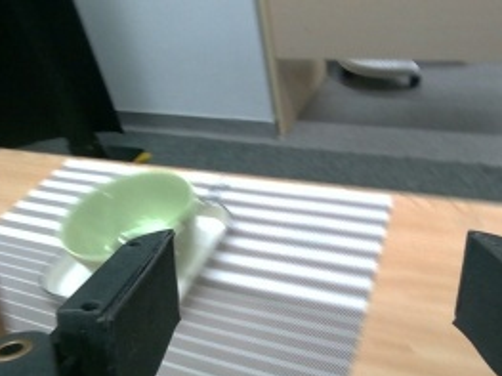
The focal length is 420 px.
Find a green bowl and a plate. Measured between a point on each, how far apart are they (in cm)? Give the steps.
Green bowl: pixel (146, 203), depth ~ 41.7 cm
Plate: pixel (67, 273), depth ~ 40.8 cm
Gap across the image ~ 10.3 cm
Depth gap = 41.7 - 40.8 = 0.9 cm
Straight-line distance = sqrt(gap across the image**2 + depth gap**2) = sqrt(10.3**2 + 0.9**2) = 10.3 cm
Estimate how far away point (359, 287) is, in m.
0.353
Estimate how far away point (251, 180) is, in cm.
48.6
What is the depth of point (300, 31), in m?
1.402
